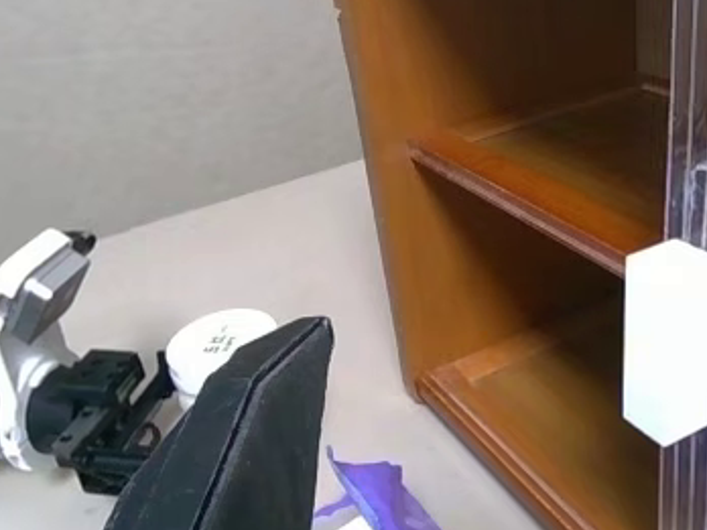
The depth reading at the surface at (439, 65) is 36.0cm.
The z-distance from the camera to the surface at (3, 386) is 40.2cm.
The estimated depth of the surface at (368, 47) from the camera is 34.2cm.
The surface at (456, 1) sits 35.1cm from the camera.
